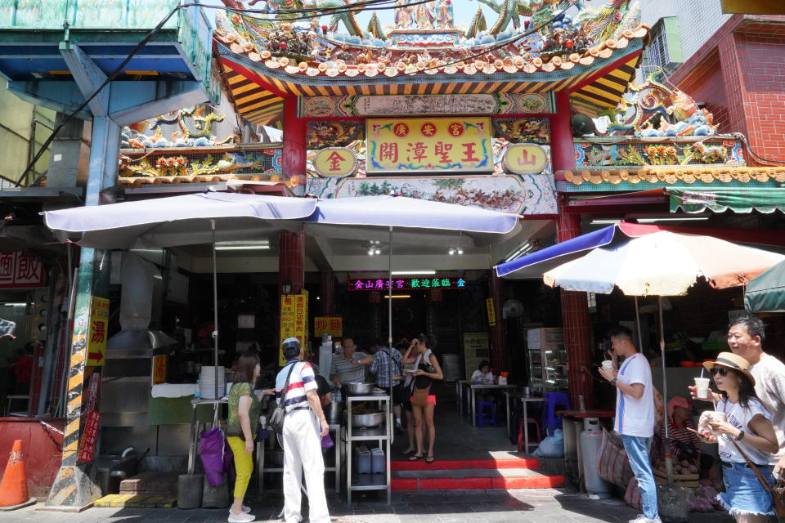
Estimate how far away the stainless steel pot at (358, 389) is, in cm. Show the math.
Opposite edges: (342, 387), (373, 386)
True size ≈ 37.6 cm
Size in pixels = sqrt((373 - 342)^2 + (387 - 386)^2) = 31 px
Focal length ≈ 500 px
Distance = focal length * true size / size in pixels = 500 * 37.6 / 31 = 606.5 cm
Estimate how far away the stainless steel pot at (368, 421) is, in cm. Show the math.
Opposite edges: (352, 421), (383, 419)
True size ≈ 38.3 cm
Size in pixels = sqrt((383 - 352)^2 + (421 - 419)^2) = 31 px
Distance = focal length * true size / size in pixels = 500 * 38.3 / 31 = 617.7 cm
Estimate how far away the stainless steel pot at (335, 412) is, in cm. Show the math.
Opposite edges: (334, 400), (334, 424)
True size ≈ 30.1 cm
Size in pixels = 424 - 400 = 24 px
Distance = focal length * true size / size in pixels = 500 * 30.1 / 24 = 627.1 cm
